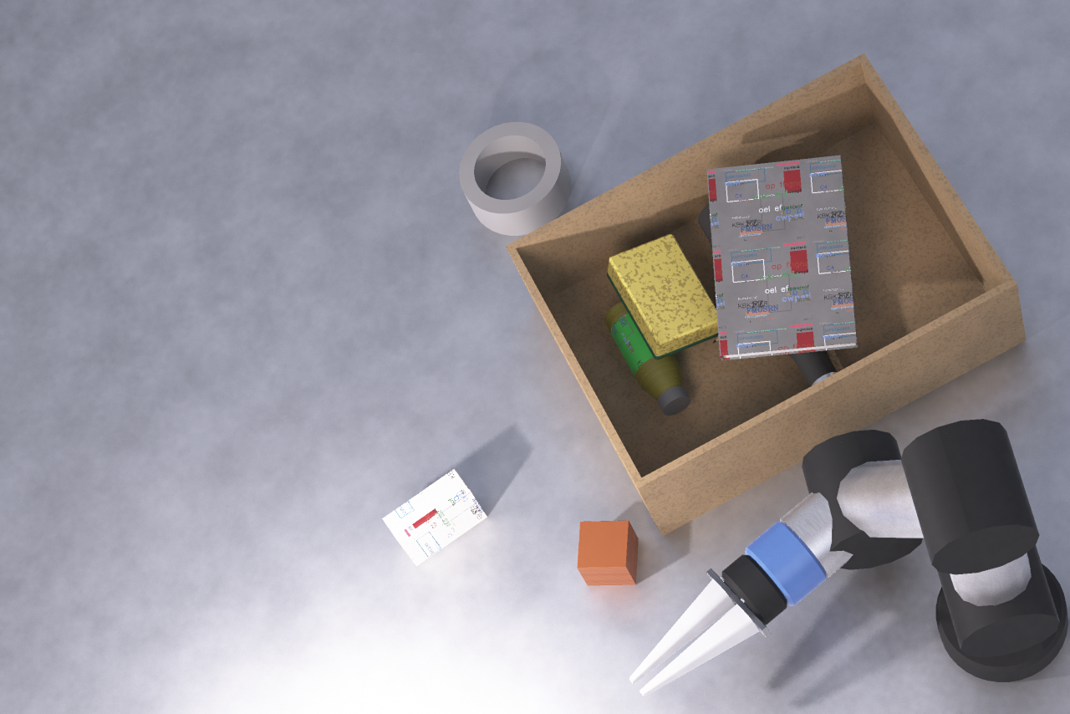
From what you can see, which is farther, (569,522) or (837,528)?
(569,522)

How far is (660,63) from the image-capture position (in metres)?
2.870

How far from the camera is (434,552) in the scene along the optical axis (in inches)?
105.56

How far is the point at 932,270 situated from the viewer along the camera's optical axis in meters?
2.689

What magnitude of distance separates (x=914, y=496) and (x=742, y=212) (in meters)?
0.474

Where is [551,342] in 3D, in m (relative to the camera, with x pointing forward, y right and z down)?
(2.757, 0.016, -0.015)

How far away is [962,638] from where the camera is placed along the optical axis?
2403mm

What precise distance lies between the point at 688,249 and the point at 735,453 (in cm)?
28.5

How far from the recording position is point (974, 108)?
276.0cm

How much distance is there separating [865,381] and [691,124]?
40.5 centimetres

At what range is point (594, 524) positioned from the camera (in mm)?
2606

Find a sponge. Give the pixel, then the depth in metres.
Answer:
[663,296], 2.666 metres

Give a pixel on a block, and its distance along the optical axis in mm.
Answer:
[608, 553], 2590 mm

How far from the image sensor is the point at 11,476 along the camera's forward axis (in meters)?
2.836

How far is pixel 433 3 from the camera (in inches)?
116.96

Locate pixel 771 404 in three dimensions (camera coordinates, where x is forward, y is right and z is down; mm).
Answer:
(2667, 231, 46)

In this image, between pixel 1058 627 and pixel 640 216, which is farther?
pixel 640 216

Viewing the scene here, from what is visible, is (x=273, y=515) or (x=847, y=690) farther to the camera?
(x=273, y=515)

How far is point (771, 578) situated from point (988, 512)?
31.8cm
